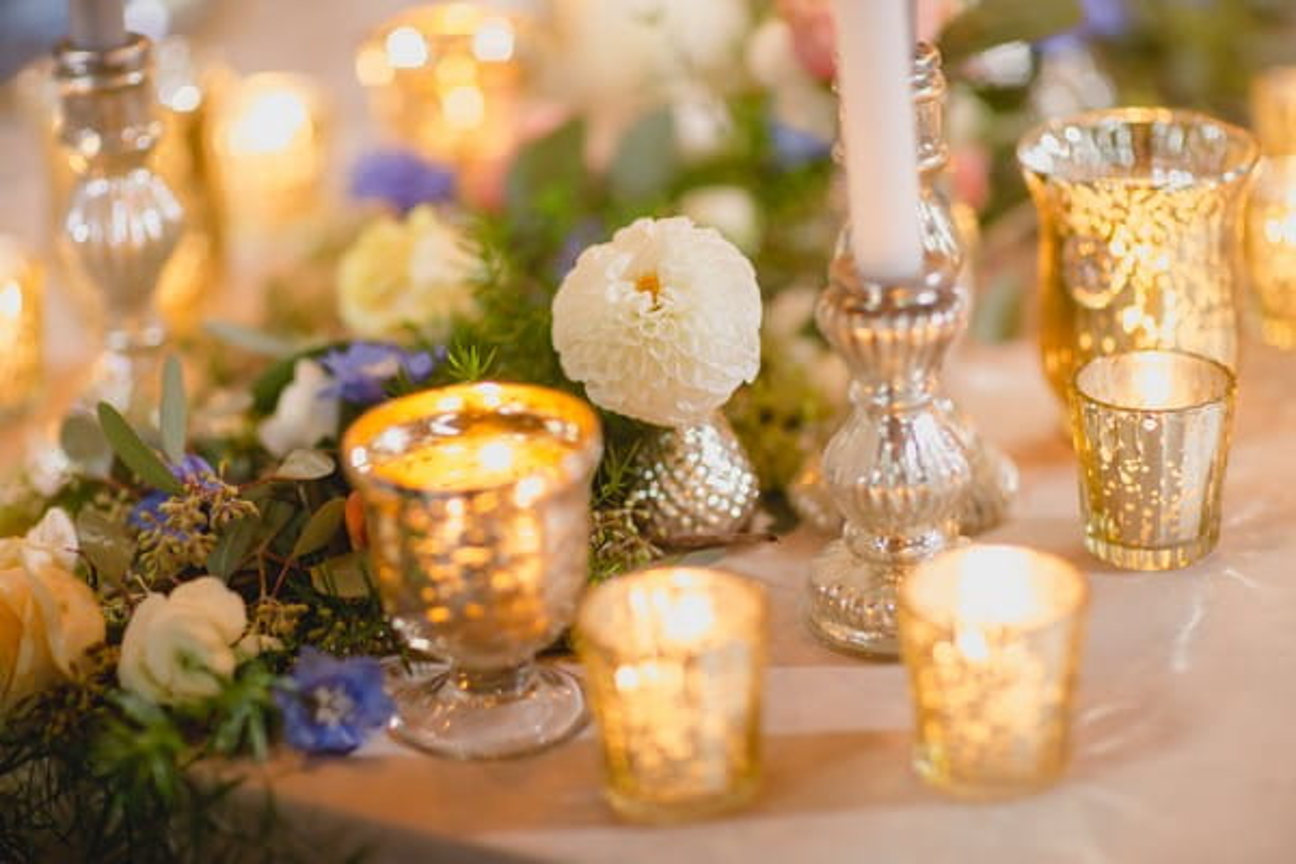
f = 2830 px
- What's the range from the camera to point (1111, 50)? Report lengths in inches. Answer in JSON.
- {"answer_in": 55.6}
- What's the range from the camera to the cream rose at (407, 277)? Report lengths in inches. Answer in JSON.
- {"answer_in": 43.8}
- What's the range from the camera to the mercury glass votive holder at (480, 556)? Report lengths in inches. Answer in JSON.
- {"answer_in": 32.1}
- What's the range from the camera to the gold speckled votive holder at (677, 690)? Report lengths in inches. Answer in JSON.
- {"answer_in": 31.3}
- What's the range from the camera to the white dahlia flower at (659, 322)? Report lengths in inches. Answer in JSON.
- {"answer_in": 35.9}
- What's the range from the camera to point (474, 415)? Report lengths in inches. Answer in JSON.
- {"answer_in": 34.7}
